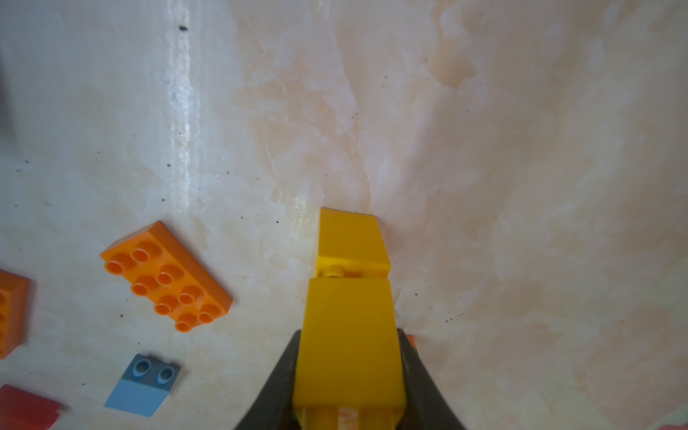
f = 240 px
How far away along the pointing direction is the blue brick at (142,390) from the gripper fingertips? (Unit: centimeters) Estimated 3 centimeters.
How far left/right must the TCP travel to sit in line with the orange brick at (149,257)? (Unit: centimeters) That's 10 centimeters to the left.
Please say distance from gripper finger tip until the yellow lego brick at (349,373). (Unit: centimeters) 3 centimeters.
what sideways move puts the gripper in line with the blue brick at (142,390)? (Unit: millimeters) Approximately 143 millimeters to the left.
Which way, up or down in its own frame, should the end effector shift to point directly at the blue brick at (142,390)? Move down.
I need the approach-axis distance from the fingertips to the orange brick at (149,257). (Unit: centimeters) It's 3 centimeters.
